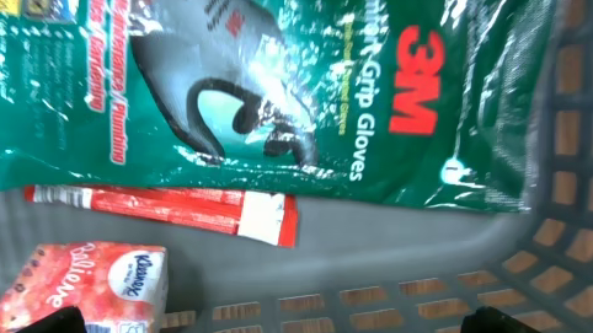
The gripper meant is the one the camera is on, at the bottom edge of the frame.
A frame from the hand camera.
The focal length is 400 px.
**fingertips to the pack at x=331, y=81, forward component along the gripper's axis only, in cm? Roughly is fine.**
The forward distance from the fingertips along the approach axis to the pack at x=331, y=81 is 14 centimetres.

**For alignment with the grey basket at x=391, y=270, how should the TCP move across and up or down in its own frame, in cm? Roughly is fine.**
To center the grey basket at x=391, y=270 on the tool axis, the gripper moves 7 centimetres to the right and 9 centimetres down.

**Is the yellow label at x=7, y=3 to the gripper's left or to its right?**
Relative to the gripper, the yellow label at x=7, y=3 is on the left.

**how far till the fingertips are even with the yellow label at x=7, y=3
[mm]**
The axial distance from the jaws to the yellow label at x=7, y=3 is 121 millimetres.

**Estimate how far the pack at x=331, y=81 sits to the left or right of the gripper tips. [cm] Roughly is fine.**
The lateral offset of the pack at x=331, y=81 from the gripper fingertips is 3 centimetres to the right.

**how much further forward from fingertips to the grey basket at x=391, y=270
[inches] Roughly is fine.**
The fingertips would draw even with the grey basket at x=391, y=270 after a forward move of 5 inches.

